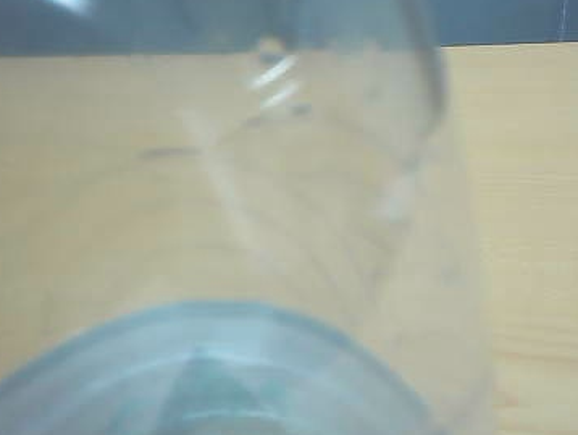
<question>Looking at this photo, what's the depth of the surface at [472, 418] (millimeters)?</question>
<answer>The camera is 244 mm from the surface at [472, 418].</answer>
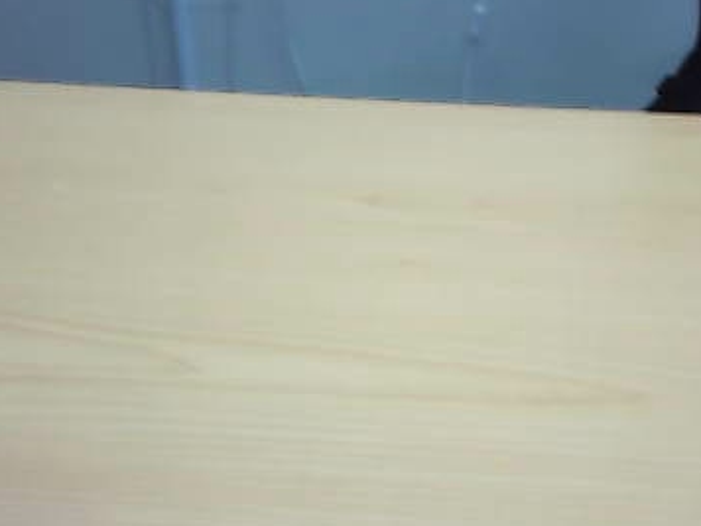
<question>Looking at this photo, what's the depth of the surface at [552, 493] (millimeters)?</question>
<answer>The camera is 317 mm from the surface at [552, 493].</answer>
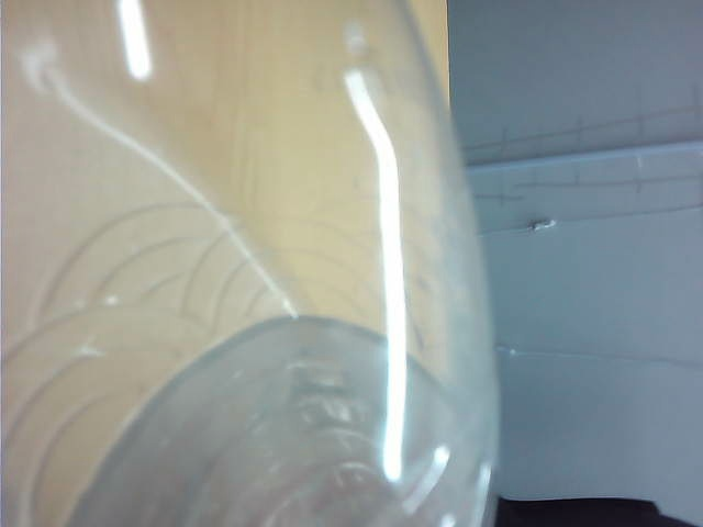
<question>Looking at this photo, what's the depth of the surface at [587, 447] (millimeters)?</question>
<answer>The camera is 1526 mm from the surface at [587, 447].</answer>
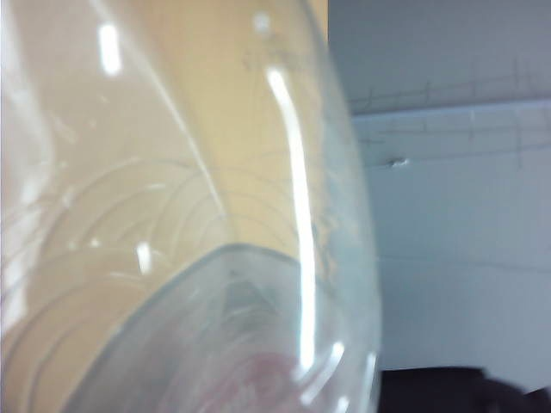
<question>Looking at this photo, what's the depth of the surface at [466, 103] (millimeters)?</question>
<answer>The camera is 1507 mm from the surface at [466, 103].</answer>
